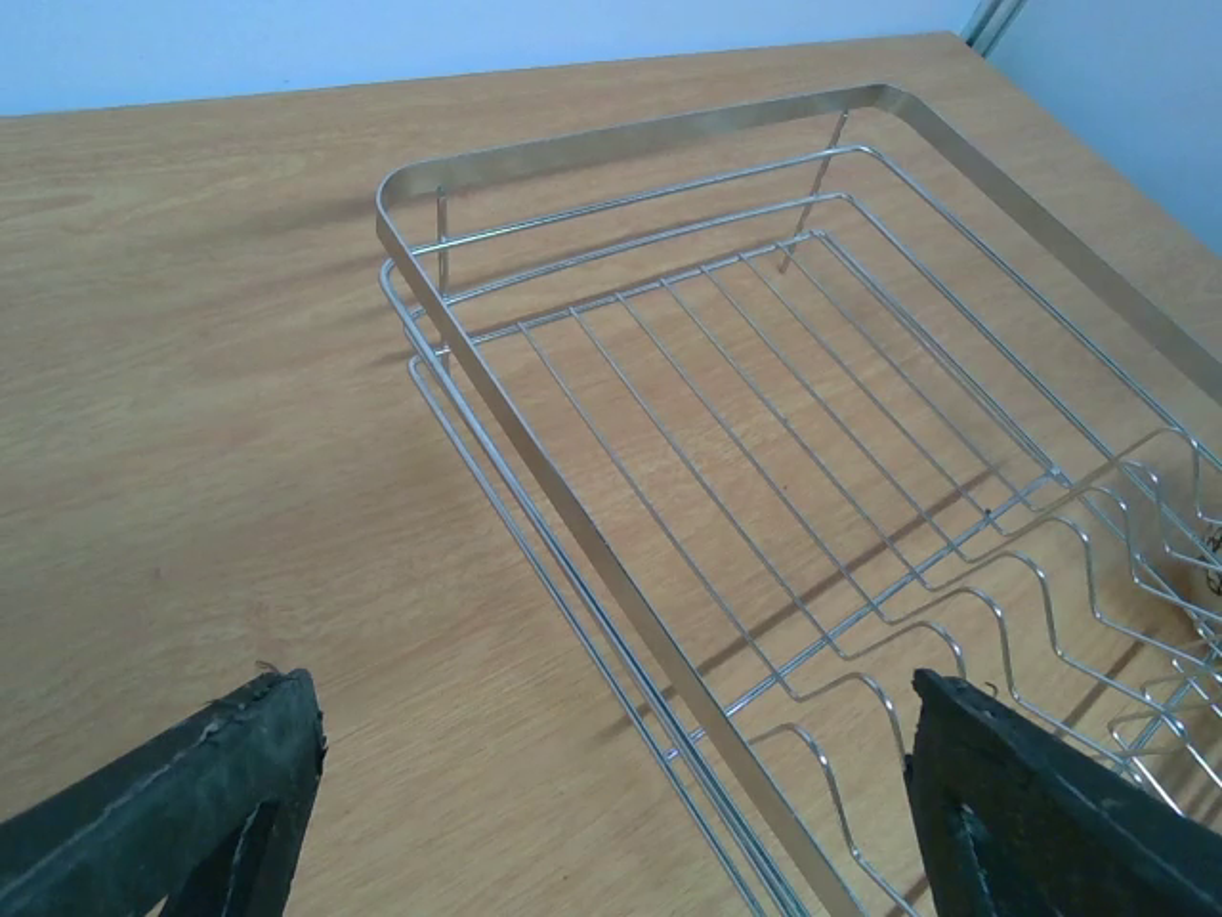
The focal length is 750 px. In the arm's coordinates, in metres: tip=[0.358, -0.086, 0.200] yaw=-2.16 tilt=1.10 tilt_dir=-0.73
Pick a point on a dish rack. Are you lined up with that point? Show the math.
Dish rack: at (778, 419)
Going straight down, the gripper lands at: (463, 882)
Offset right in the image ≈ 0.138 m
Offset up in the image ≈ 0.220 m
Image right, in the arm's axes = (cos(yaw), sin(yaw)) = (cos(-2.16), sin(-2.16)) = (-0.556, -0.831)
Image up, in the arm's axes = (-sin(yaw), cos(yaw)) = (0.831, -0.556)
Move = offset right × image right + offset up × image up = 0.138 × (-0.556, -0.831) + 0.220 × (0.831, -0.556) = (0.106, -0.237) m
New position = tip + move = (0.358, -0.086) + (0.106, -0.237) = (0.464, -0.323) m
Length of the move = √(0.106² + (-0.237)²) = 0.260 m
Lined up (within 0.02 m)? 0.260 ≥ 0.02, so no
